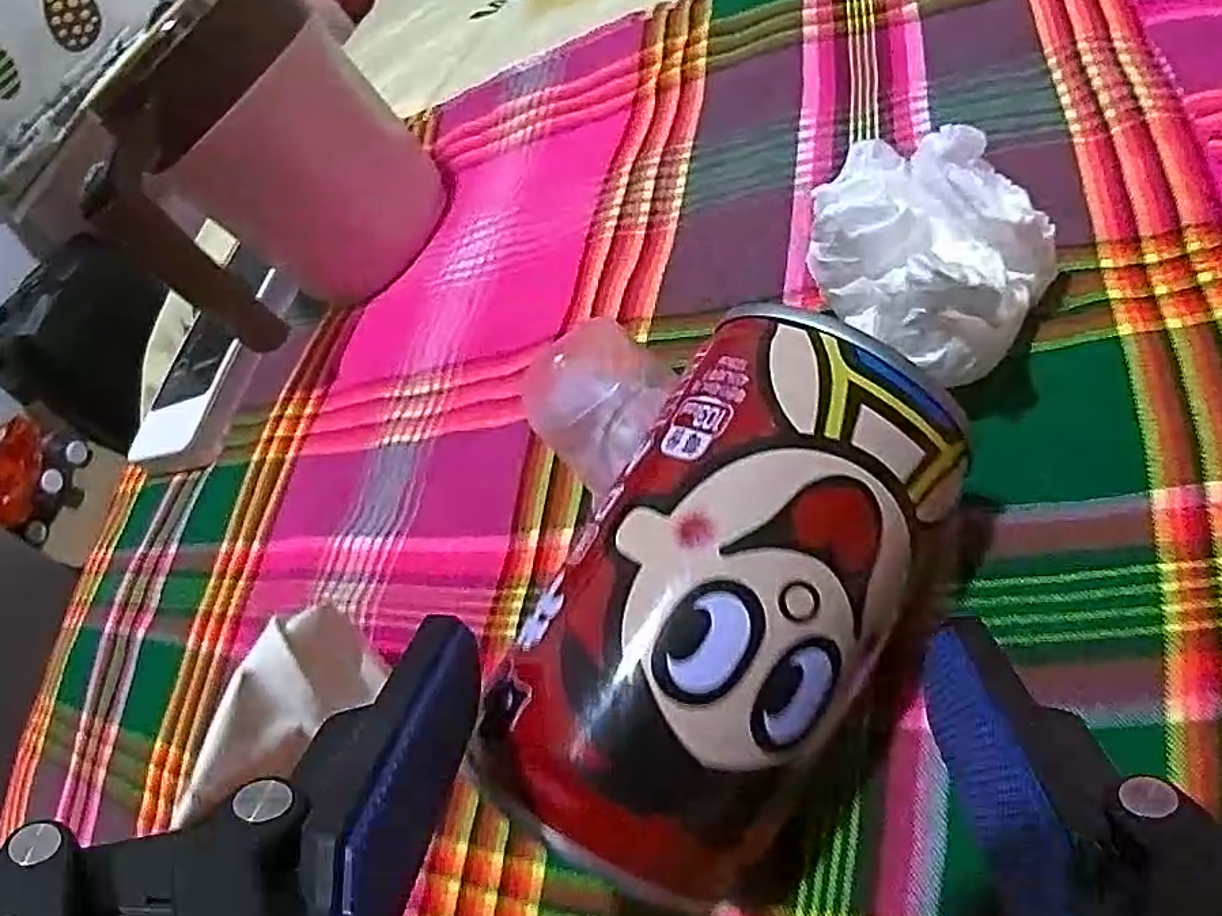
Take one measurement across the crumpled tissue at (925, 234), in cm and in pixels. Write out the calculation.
Physical size ≈ 4.5 cm
Opposite edges: (836, 174), (1033, 308)
Size in the image = √((1033 − 836)² + (308 − 174)²) = 238 px
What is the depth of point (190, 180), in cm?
23.5
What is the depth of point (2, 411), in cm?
88.7
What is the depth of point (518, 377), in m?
0.231
